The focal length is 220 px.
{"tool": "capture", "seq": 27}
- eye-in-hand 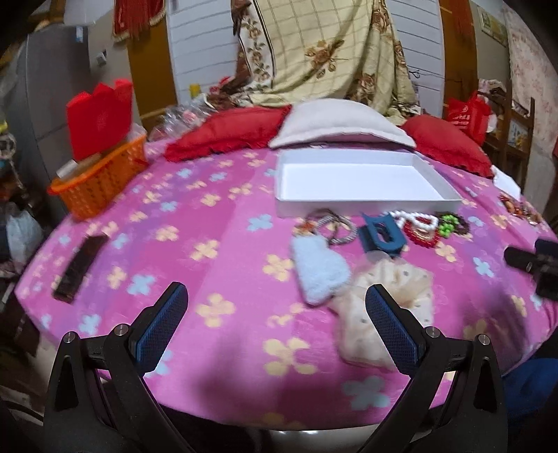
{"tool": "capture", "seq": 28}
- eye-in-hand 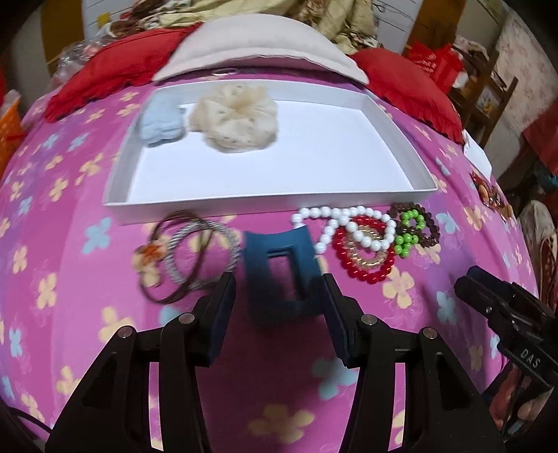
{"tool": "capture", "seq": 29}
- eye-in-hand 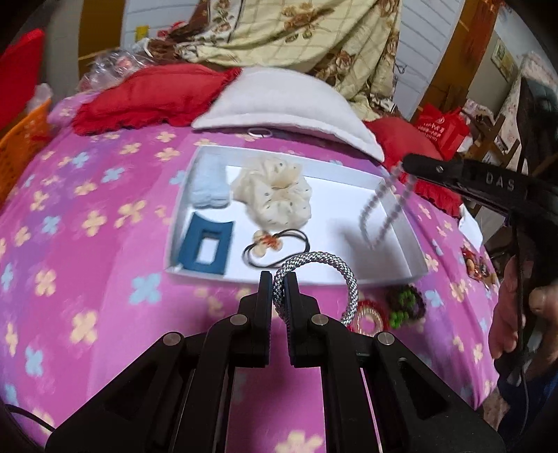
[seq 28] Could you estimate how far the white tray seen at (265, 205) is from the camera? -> 171mm from the camera.
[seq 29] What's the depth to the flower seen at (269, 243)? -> 246mm or so.
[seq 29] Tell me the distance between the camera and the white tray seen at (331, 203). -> I'd say 330mm.
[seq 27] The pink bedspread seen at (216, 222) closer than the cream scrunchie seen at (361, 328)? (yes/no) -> No.
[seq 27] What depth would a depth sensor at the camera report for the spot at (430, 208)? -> Around 290mm.
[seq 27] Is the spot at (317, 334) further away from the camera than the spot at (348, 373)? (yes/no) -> Yes.
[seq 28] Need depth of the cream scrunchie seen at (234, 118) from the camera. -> About 201mm.
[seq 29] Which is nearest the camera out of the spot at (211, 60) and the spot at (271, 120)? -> The spot at (271, 120) is closest.
